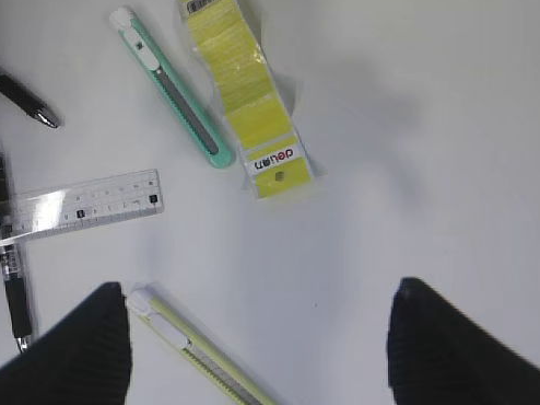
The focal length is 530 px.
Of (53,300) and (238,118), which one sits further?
(53,300)

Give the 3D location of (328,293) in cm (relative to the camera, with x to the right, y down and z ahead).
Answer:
(3.6, 5.6, 33.2)

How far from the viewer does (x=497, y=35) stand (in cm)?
32.1

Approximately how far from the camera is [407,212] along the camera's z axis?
325 mm

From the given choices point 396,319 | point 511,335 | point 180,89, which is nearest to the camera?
point 396,319

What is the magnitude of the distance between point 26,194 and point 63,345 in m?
0.309

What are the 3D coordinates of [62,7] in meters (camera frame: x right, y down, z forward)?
(-0.145, -0.137, 0.370)

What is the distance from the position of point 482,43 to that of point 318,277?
0.172m

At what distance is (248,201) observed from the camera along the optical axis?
0.343 m

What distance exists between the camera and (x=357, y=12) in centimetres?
33.5

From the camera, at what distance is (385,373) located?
331 millimetres

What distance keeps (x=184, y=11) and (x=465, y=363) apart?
0.320 metres

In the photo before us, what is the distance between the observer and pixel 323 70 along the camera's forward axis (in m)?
0.338

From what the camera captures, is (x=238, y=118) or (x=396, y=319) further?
(x=238, y=118)

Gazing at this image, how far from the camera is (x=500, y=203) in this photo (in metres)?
0.317

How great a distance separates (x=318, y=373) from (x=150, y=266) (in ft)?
0.413

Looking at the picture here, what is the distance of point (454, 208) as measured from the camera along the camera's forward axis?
32.1 cm

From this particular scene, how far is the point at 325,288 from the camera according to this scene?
0.332 metres

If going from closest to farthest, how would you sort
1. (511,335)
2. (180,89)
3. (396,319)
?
(396,319), (511,335), (180,89)

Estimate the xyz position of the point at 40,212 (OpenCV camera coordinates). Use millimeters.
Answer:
(-155, 7, 362)

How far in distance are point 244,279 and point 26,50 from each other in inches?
8.74

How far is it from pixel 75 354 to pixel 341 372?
0.861 ft

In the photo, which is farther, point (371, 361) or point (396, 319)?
point (371, 361)
